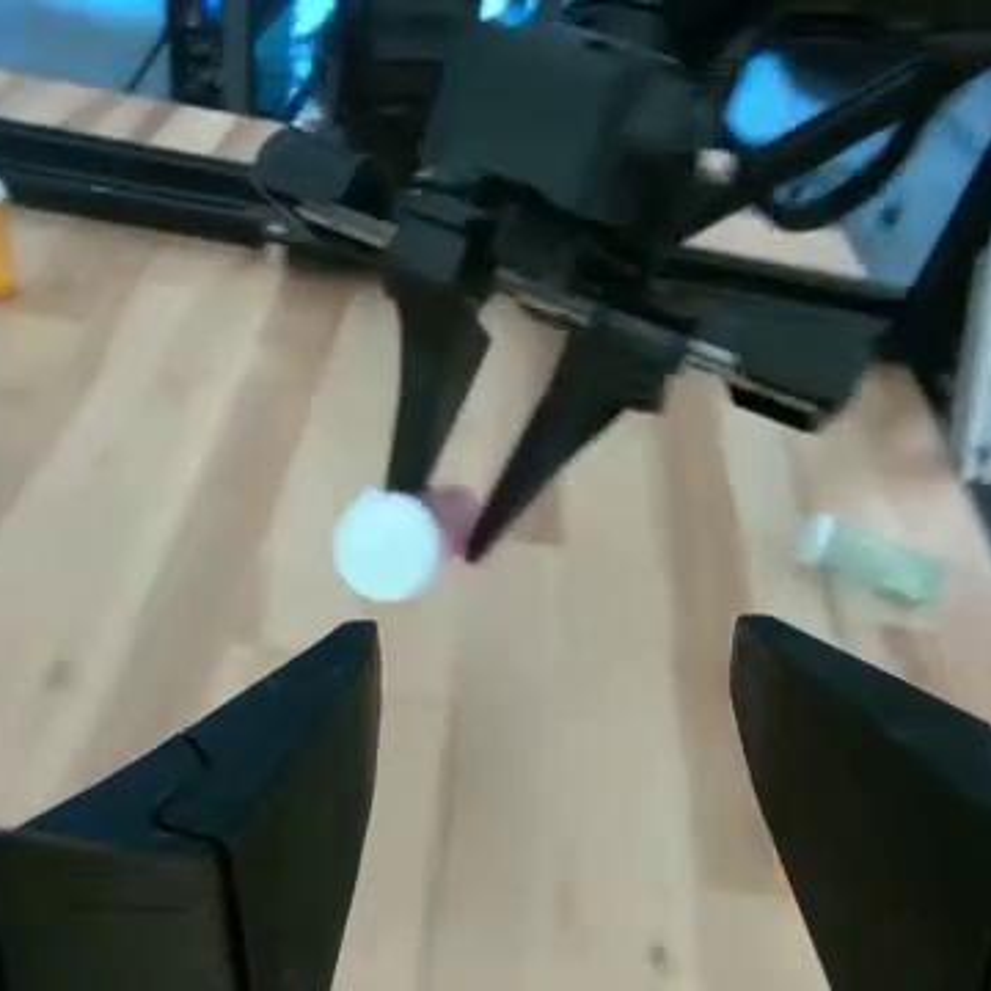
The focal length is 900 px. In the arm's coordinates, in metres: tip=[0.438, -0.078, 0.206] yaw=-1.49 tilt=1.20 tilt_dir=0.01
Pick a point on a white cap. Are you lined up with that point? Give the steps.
White cap: at (389, 540)
Spot straight below the gripper: below the picture
Gap right in the picture ≈ -0.019 m
Gap up in the picture ≈ 0.085 m
Picture right, in the arm's axes = (cos(yaw), sin(yaw)) = (cos(-1.49), sin(-1.49)) = (0.081, -0.997)
Picture up, in the arm's axes = (-sin(yaw), cos(yaw)) = (0.997, 0.081)
Move = gap right × picture right + gap up × picture up = -0.019 × (0.081, -0.997) + 0.085 × (0.997, 0.081) = (0.083, 0.026) m
Target = tip + move = (0.438, -0.078) + (0.083, 0.026) = (0.521, -0.052) m
Distance to move = √(0.083² + 0.026²) = 0.087 m
Lined up (within 0.02 m)? 0.087 ≥ 0.02, so no
